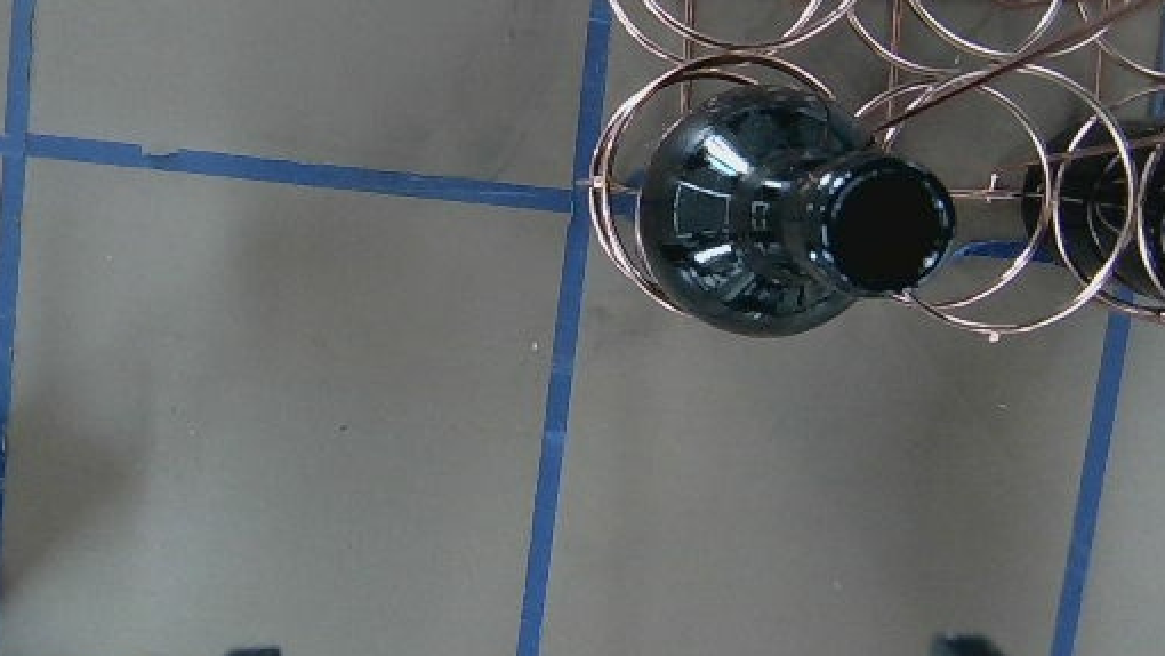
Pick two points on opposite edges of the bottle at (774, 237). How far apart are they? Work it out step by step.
True size ≈ 6.6 cm
Edge pixels: (714, 324), (853, 125)
Apparent size = √((853 - 714)² + (324 - 125)²) = 243 px
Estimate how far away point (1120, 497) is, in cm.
46.6
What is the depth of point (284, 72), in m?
0.45
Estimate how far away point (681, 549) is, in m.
0.47
